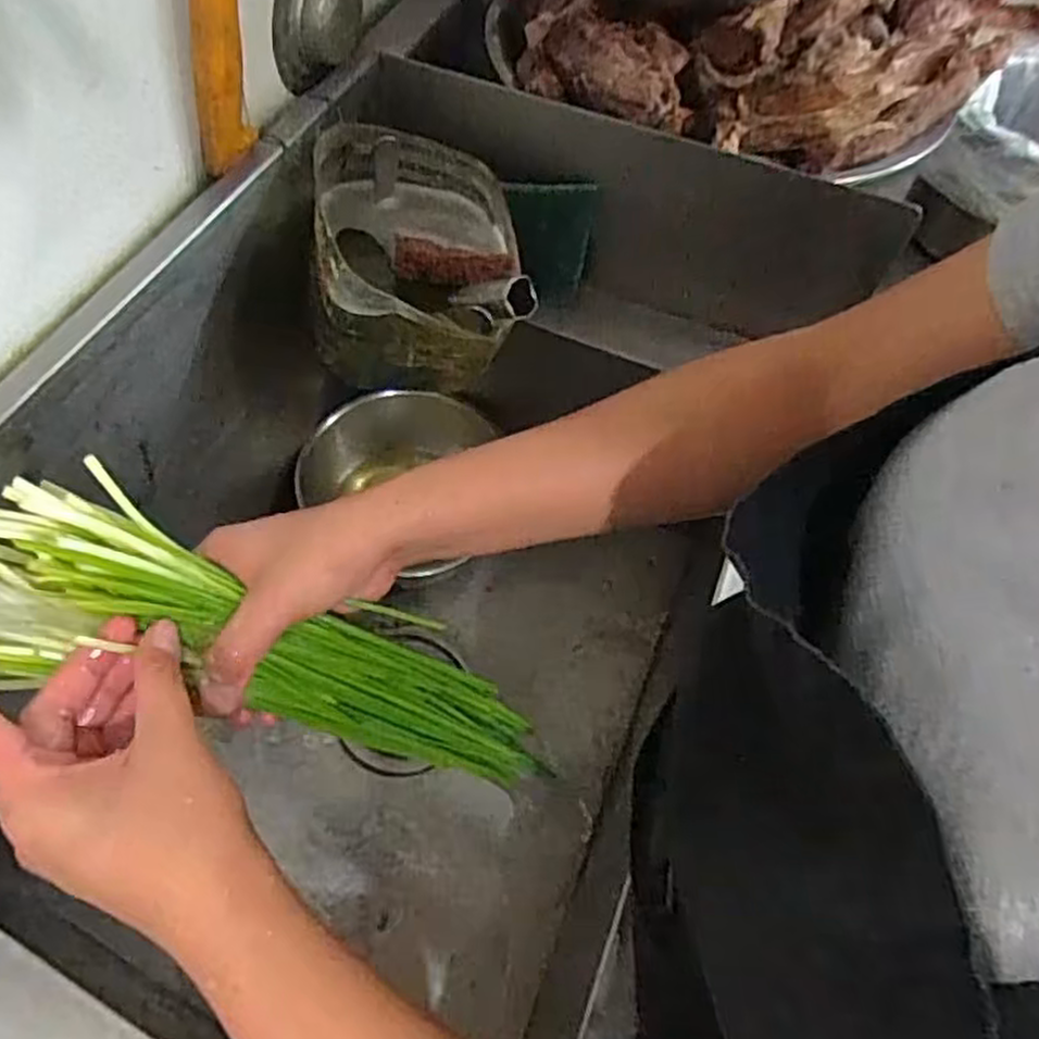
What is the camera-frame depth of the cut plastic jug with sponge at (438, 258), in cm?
55.8
